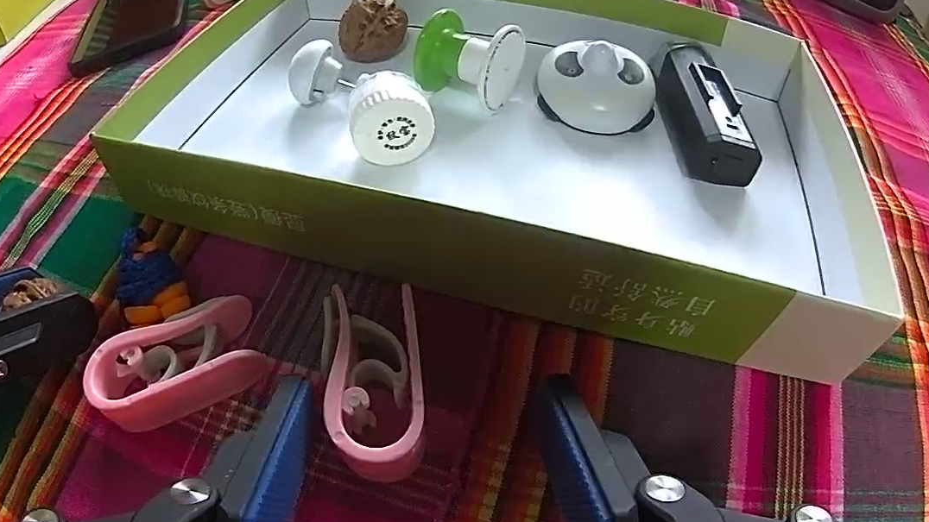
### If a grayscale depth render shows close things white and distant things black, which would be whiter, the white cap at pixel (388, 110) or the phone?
the white cap

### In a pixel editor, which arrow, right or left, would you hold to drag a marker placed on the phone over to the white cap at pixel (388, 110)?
right

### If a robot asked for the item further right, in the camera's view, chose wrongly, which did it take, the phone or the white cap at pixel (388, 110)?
the phone

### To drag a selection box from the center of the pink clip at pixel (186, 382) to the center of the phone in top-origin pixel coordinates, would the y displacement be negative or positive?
negative

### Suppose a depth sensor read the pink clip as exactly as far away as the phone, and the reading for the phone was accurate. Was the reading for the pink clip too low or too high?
too high

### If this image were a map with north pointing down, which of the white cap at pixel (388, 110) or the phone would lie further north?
the white cap

